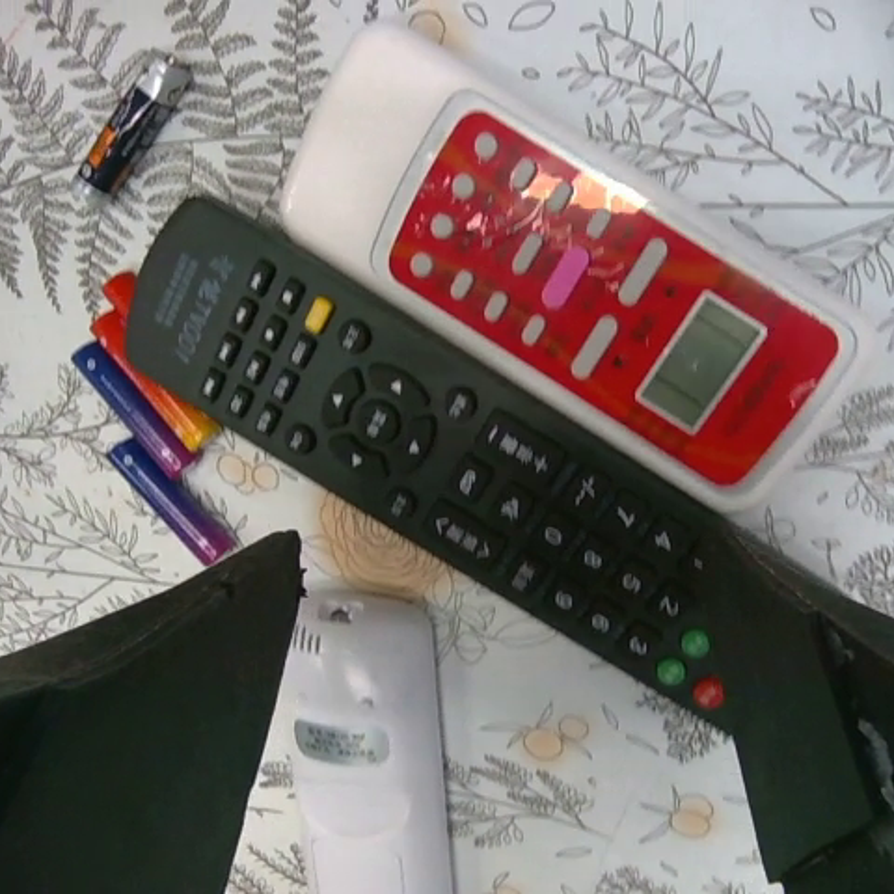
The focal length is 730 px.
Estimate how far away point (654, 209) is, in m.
0.154
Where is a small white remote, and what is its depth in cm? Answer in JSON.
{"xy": [367, 758], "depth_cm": 20.0}
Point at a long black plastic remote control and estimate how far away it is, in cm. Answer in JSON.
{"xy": [248, 326], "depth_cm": 16.8}
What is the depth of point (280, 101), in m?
0.178
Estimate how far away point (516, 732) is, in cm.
21.3
